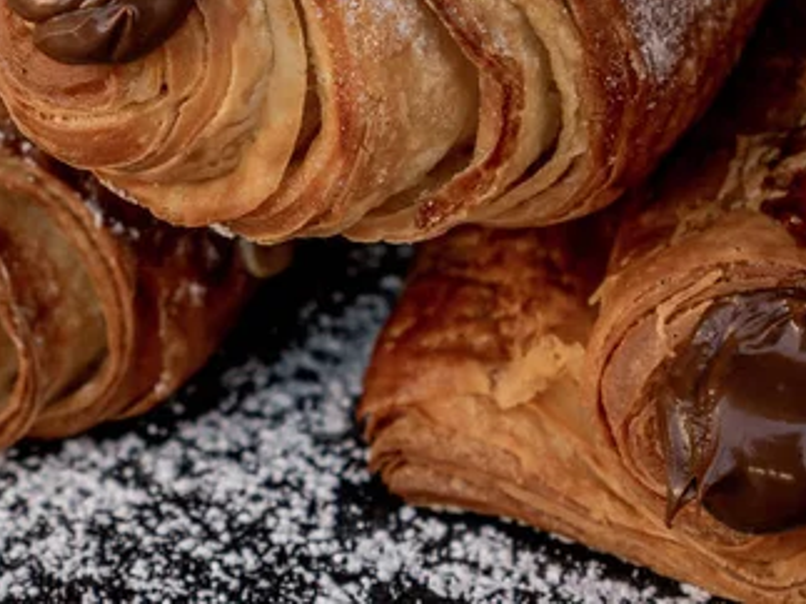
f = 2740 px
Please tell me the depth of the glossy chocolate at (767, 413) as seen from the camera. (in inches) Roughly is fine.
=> Around 11 in
